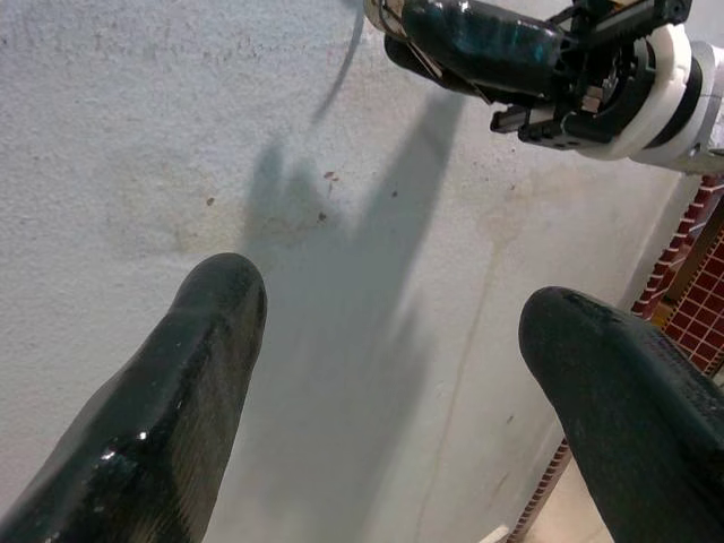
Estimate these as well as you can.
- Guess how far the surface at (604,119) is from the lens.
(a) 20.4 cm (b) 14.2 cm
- (a) 20.4 cm
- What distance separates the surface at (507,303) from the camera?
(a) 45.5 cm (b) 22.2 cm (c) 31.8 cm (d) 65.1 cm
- (a) 45.5 cm
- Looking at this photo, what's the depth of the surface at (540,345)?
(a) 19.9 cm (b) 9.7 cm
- (b) 9.7 cm
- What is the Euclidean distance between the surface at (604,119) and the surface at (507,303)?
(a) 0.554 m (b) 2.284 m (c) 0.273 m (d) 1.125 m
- (c) 0.273 m
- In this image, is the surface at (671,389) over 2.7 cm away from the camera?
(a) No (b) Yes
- (b) Yes
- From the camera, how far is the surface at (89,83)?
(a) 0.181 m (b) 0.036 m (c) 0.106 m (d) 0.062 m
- (a) 0.181 m
